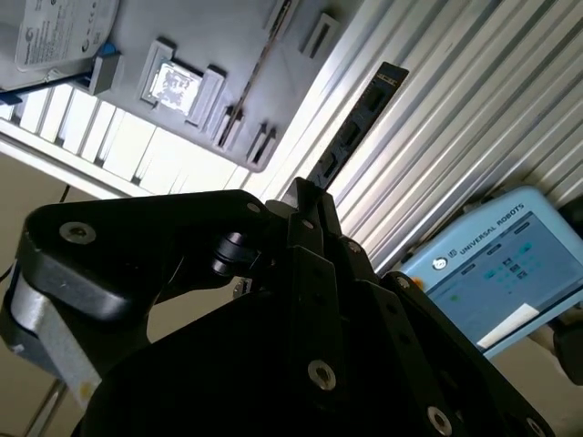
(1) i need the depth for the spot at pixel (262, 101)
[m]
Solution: 0.336 m
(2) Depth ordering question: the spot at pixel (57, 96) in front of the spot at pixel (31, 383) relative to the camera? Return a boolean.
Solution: true
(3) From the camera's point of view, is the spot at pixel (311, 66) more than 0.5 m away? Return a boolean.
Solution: false
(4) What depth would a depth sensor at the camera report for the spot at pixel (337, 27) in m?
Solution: 0.311 m
